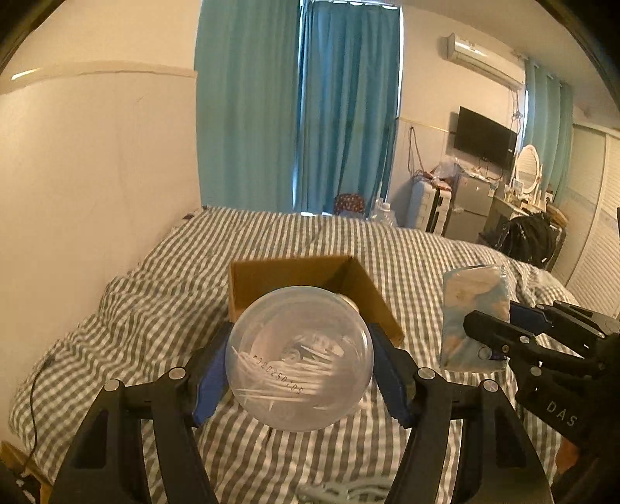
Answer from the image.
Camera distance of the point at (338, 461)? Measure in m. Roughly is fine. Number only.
0.2
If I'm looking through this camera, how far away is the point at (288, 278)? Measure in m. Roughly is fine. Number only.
0.4
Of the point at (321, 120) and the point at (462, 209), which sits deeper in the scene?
point at (321, 120)
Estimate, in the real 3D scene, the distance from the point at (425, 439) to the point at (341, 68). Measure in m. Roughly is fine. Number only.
2.5
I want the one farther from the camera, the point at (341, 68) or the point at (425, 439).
point at (341, 68)
